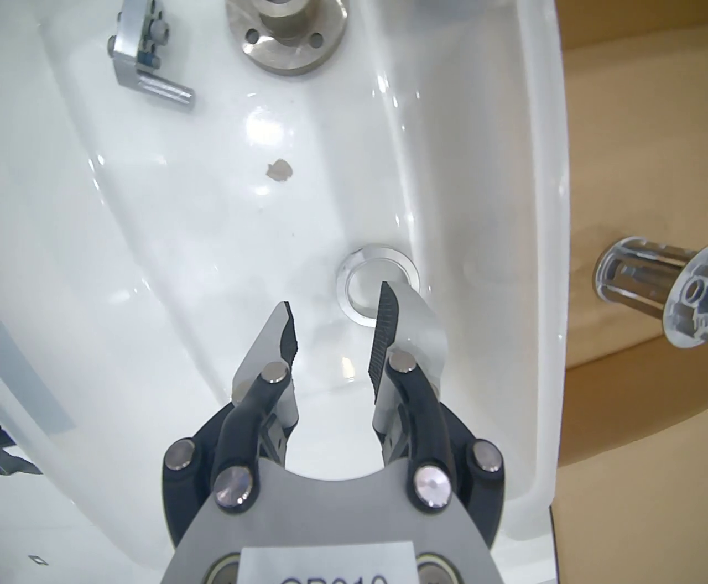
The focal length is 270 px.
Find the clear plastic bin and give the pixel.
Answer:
(486, 167)

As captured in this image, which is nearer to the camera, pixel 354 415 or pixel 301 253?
pixel 301 253

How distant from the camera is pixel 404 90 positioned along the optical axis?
131mm

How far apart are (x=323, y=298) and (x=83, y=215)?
0.514 feet

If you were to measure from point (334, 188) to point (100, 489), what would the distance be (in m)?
0.364

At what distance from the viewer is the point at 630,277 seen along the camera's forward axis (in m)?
0.158

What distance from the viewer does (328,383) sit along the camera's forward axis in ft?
0.674

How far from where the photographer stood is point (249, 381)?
0.086 meters

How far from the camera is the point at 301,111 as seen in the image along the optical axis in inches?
5.44

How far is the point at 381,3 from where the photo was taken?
0.370 ft

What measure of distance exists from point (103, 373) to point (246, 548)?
0.740ft

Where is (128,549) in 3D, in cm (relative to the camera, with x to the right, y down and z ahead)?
(-26.5, 31.4, 29.7)

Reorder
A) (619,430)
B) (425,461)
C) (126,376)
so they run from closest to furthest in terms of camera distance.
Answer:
1. (425,461)
2. (619,430)
3. (126,376)

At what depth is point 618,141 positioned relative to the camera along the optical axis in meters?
0.141

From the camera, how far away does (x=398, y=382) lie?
0.264ft

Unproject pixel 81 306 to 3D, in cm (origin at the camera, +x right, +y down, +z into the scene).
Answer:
(-18.3, 1.0, 17.6)

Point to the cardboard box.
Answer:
(636, 167)

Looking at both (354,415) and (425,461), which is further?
(354,415)

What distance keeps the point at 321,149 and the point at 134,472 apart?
1.061ft
